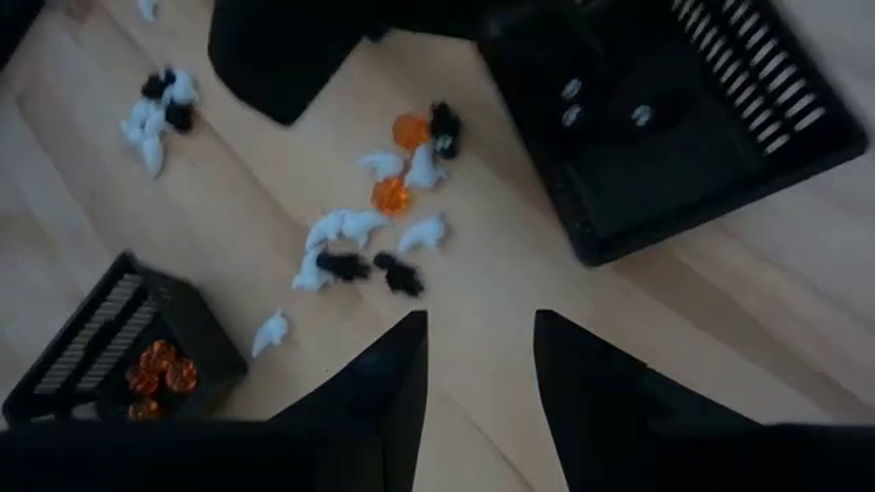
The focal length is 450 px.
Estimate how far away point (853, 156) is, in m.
0.166
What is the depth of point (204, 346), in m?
0.278
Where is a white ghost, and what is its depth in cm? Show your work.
Position in the image: (427, 231)
Edge pixels: (403, 234), (444, 230)
Size in pixels = √((444 - 403)² + (234 - 230)²) = 41 px
Real size ≈ 2.6 cm
Depth = focal length · real size / size in pixels = 450 · 2.6 / 41 = 28.5 cm
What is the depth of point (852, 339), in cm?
19.6
